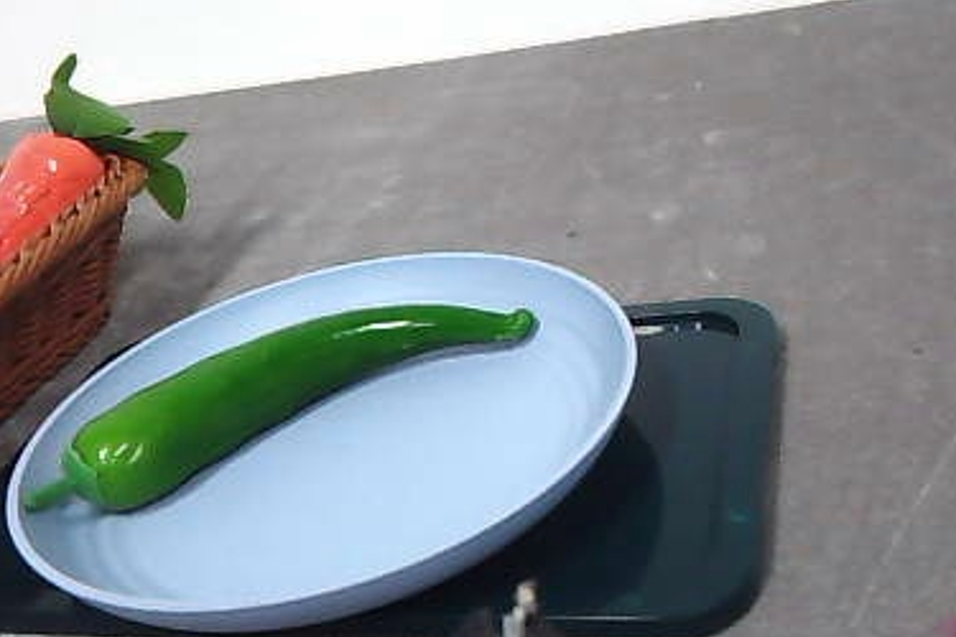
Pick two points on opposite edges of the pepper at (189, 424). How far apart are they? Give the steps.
True span ≈ 15.5 cm
Edges: (27, 496), (461, 306)
Span in pixels = √((461 - 27)² + (496 - 306)²) = 474 px
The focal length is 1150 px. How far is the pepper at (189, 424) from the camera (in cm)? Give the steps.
Distance from the camera = focal length × true span / span in pixels = 1150 × 15.5 / 474 = 37.6 cm
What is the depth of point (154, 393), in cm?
37.1
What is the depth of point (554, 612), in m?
0.30
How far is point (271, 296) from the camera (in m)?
0.43
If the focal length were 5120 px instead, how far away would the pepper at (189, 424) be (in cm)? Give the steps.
Distance from the camera = focal length × true span / span in pixels = 5120 × 15.5 / 474 = 167.4 cm
